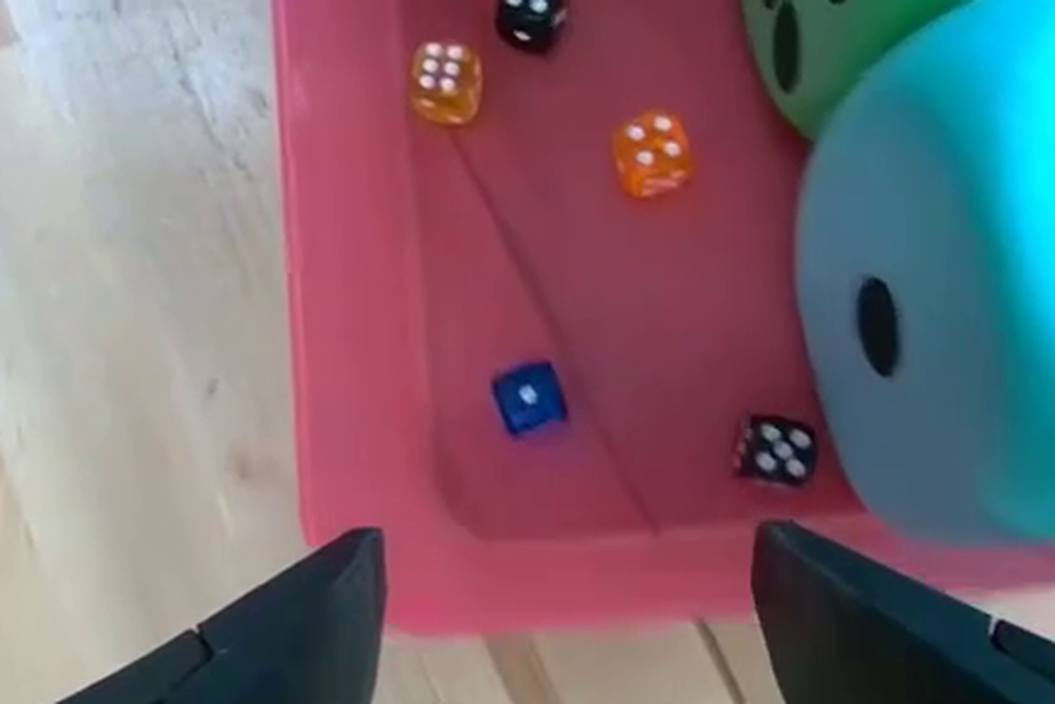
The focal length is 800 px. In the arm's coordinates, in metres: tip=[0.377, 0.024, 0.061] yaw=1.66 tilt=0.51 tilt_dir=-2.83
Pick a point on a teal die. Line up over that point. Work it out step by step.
Teal die: pixel (1048, 205)
Spot straight below the gripper: (599, 563)
Gap right in the image: about 0.059 m
Gap up in the image: about 0.047 m
Image right, in the arm's axes = (cos(yaw), sin(yaw)) = (cos(1.66), sin(1.66)) = (-0.089, 0.996)
Image up, in the arm's axes = (-sin(yaw), cos(yaw)) = (-0.996, -0.089)
Move = gap right * image right + gap up * image up = 0.059 * (-0.089, 0.996) + 0.047 * (-0.996, -0.089) = (-0.052, 0.055) m
Goal = tip + move = (0.377, 0.024) + (-0.052, 0.055) = (0.325, 0.079) m
Length of the move = sqrt((-0.052)^2 + 0.055^2) = 0.076 m
Lined up to begin with (within 0.02 m)? 0.076 >= 0.02, so no
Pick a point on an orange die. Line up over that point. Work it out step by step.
Orange die: pixel (654, 161)
Spot straight below the gripper: (599, 563)
Gap right in the image: about 0.014 m
Gap up in the image: about 0.089 m
Image right, in the arm's axes = (cos(yaw), sin(yaw)) = (cos(1.66), sin(1.66)) = (-0.089, 0.996)
Image up, in the arm's axes = (-sin(yaw), cos(yaw)) = (-0.996, -0.089)
Move = gap right * image right + gap up * image up = 0.014 * (-0.089, 0.996) + 0.089 * (-0.996, -0.089) = (-0.090, 0.006) m
Goal = tip + move = (0.377, 0.024) + (-0.090, 0.006) = (0.287, 0.030) m
Length of the move = sqrt((-0.090)^2 + 0.006^2) = 0.090 m
Lined up to begin with (within 0.02 m)? 0.090 >= 0.02, so no
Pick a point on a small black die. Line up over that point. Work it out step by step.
Small black die: pixel (778, 449)
Spot straight below the gripper: (599, 563)
Gap right in the image: about 0.039 m
Gap up in the image: about 0.025 m
Image right, in the arm's axes = (cos(yaw), sin(yaw)) = (cos(1.66), sin(1.66)) = (-0.089, 0.996)
Image up, in the arm's axes = (-sin(yaw), cos(yaw)) = (-0.996, -0.089)
Move = gap right * image right + gap up * image up = 0.039 * (-0.089, 0.996) + 0.025 * (-0.996, -0.089) = (-0.028, 0.037) m
Goal = tip + move = (0.377, 0.024) + (-0.028, 0.037) = (0.349, 0.061) m
Length of the move = sqrt((-0.028)^2 + 0.037^2) = 0.046 m
Lined up to begin with (within 0.02 m)? 0.046 >= 0.02, so no
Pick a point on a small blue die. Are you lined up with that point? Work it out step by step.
Small blue die: pixel (529, 398)
Spot straight below the gripper: (599, 563)
Gap right in the image: about -0.014 m
Gap up in the image: about 0.035 m
Image right, in the arm's axes = (cos(yaw), sin(yaw)) = (cos(1.66), sin(1.66)) = (-0.089, 0.996)
Image up, in the arm's axes = (-sin(yaw), cos(yaw)) = (-0.996, -0.089)
Move = gap right * image right + gap up * image up = -0.014 * (-0.089, 0.996) + 0.035 * (-0.996, -0.089) = (-0.034, -0.017) m
Goal = tip + move = (0.377, 0.024) + (-0.034, -0.017) = (0.343, 0.007) m
Length of the move = sqrt((-0.034)^2 + (-0.017)^2) = 0.038 m
Lined up (within 0.02 m)? 0.038 >= 0.02, so no
